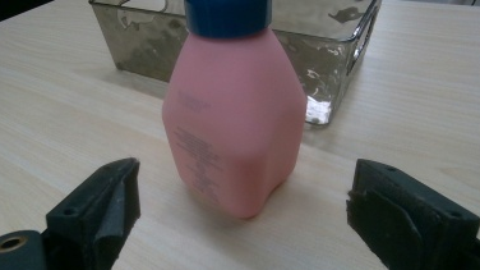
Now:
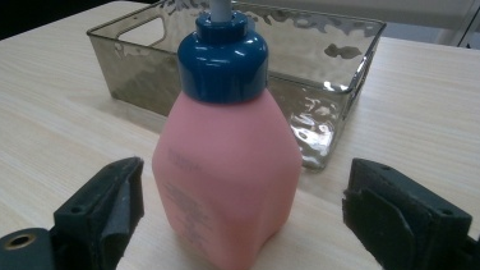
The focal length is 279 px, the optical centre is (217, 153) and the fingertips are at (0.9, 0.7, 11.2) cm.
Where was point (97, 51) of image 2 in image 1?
[101, 21]
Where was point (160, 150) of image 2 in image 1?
[170, 94]
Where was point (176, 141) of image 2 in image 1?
[186, 83]
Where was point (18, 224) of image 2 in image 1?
[36, 185]
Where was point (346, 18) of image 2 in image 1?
out of view
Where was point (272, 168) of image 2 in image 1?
[278, 106]
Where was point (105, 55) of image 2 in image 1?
[108, 25]
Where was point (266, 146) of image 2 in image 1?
[271, 83]
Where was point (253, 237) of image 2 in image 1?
[262, 176]
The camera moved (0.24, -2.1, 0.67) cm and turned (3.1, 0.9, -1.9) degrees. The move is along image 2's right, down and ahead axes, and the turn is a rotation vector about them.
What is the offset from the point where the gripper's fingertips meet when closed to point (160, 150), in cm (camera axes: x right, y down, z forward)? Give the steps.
Same point in image 1: (170, 94)
Lens distortion: small
With the camera's turn undone = (170, 94) rotated by (-3.1, -0.9, 1.9) degrees = (168, 108)
Parallax in y = 108 - 150 = -42 px
Pixels from centre = 108 - 153 = -45 px
Depth = (focal length * move down - pixels from centre * move ahead) / parallax = (279 * (-2.1) - (-45) * 0.67) / (-42) = (-585.9 - (-30.15)) / (-42) = -555.75 / (-42) = 13.2 cm
Right of the camera = (x - centre x) * depth / focal length = (160 - 217) * 13.2 / 279 = -2.7 cm
Down from the camera = (y - centre y) * depth / focal length = (150 - 153) * 13.2 / 279 = -0.1 cm
Offset = (right, down, depth) - fingertips = (-2.7, -0.1, 13.2) - (0.9, 0.7, 11.2) = (-3.6, -0.8, 2.0) cm
Between the fingers? no
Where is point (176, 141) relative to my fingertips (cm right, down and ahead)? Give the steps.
Same point in image 1: (186, 83)
Lens distortion: small
With the camera's turn undone = (186, 83) rotated by (-3.1, -0.9, 1.9) degrees = (184, 98)
Parallax in y = 98 - 141 = -43 px
Pixels from centre = 98 - 153 = -55 px
Depth = (focal length * move down - pixels from centre * move ahead) / parallax = (279 * (-2.1) - (-55) * 0.67) / (-43) = (-585.9 - (-36.85)) / (-43) = -549.05 / (-43) = 12.8 cm
Right of the camera = (x - centre x) * depth / focal length = (176 - 217) * 12.8 / 279 = -1.9 cm
Down from the camera = (y - centre y) * depth / focal length = (141 - 153) * 12.8 / 279 = -0.6 cm
Offset = (right, down, depth) - fingertips = (-1.9, -0.6, 12.8) - (0.9, 0.7, 11.2) = (-2.8, -1.3, 1.6) cm
Between the fingers? no
